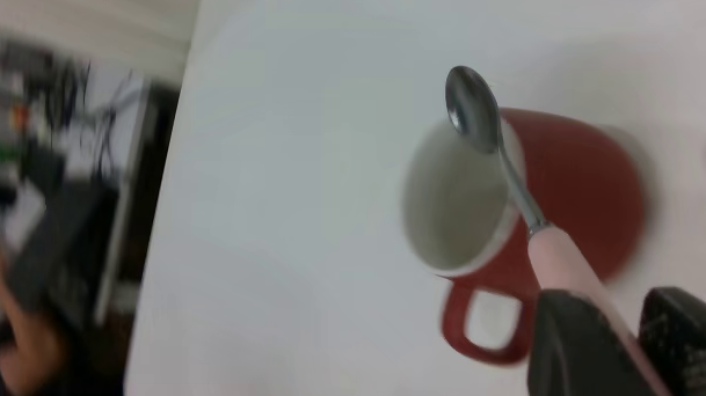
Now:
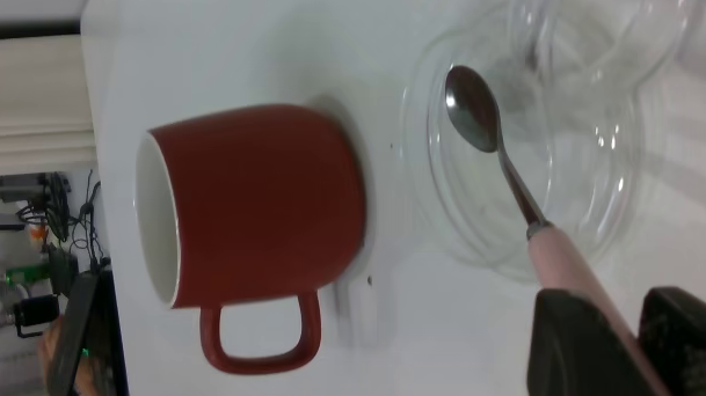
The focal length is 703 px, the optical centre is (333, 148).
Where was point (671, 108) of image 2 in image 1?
out of view
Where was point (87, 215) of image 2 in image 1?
[106, 119]
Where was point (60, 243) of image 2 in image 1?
[52, 133]
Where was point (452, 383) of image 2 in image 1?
out of view
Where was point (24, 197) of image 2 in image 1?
[23, 71]
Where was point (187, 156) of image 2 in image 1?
[531, 145]
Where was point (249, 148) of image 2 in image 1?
[574, 156]
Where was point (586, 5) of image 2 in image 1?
out of view
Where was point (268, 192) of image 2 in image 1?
[583, 204]
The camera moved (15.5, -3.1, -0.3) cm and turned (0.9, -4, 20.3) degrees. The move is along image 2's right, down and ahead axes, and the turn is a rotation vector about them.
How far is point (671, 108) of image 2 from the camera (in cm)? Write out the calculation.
In image 1: out of view, so can't triangulate
Estimated depth ≈ 18.4 cm
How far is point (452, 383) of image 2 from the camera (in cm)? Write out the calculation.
In image 1: out of view, so can't triangulate
Estimated depth ≈ 28.2 cm
